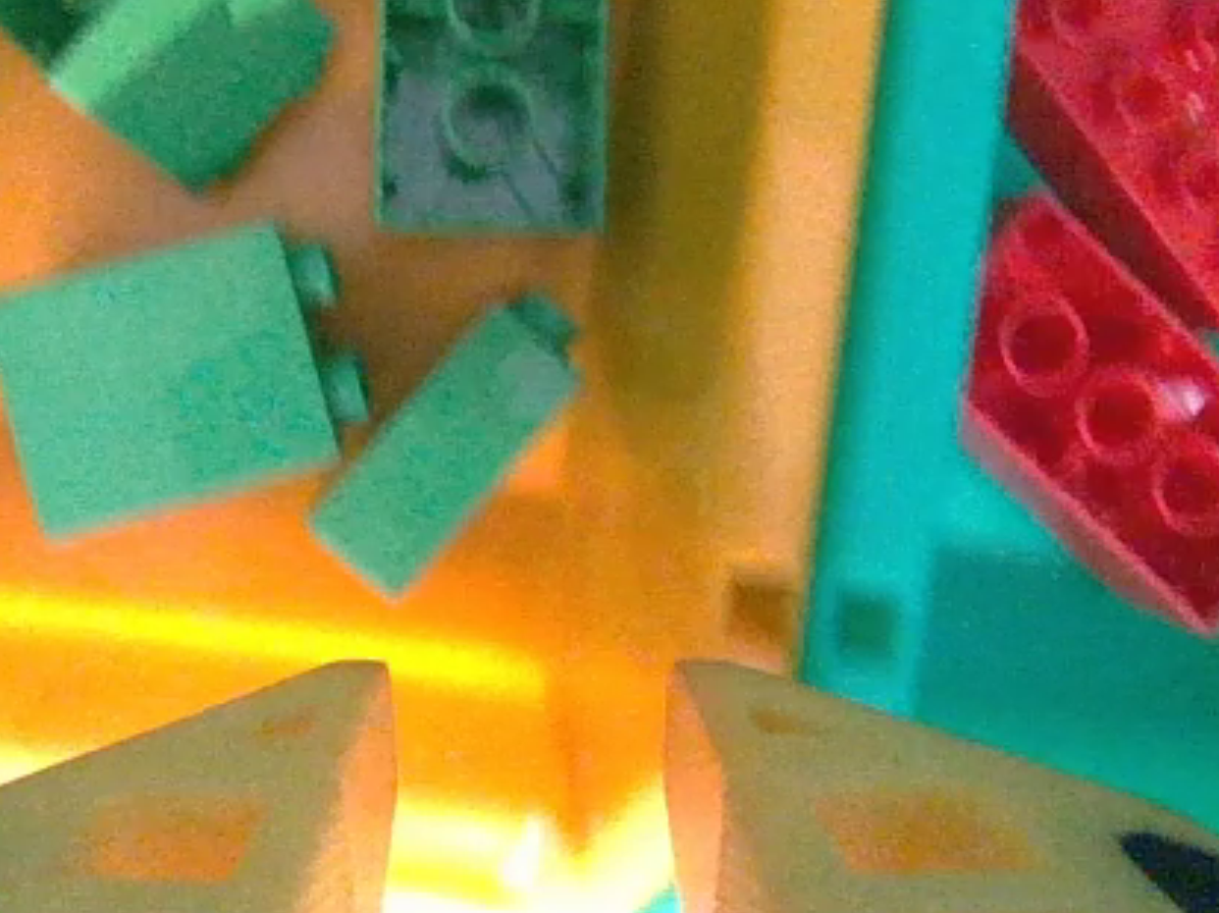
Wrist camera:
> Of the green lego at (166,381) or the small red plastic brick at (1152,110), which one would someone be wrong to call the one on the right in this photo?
the green lego
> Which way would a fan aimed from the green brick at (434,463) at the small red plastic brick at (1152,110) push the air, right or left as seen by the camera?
right
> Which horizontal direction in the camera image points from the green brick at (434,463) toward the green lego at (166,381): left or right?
left
